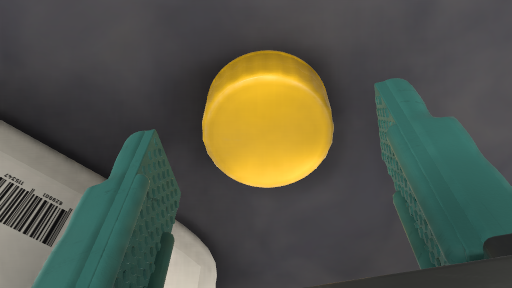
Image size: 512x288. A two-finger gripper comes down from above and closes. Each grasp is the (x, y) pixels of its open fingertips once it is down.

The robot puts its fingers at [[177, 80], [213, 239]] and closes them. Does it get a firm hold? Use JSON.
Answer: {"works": false, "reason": "slips"}

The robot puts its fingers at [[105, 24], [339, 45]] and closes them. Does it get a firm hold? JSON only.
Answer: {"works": false, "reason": "slips"}

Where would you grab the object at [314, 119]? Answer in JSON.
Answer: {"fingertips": [[178, 116], [357, 110]]}

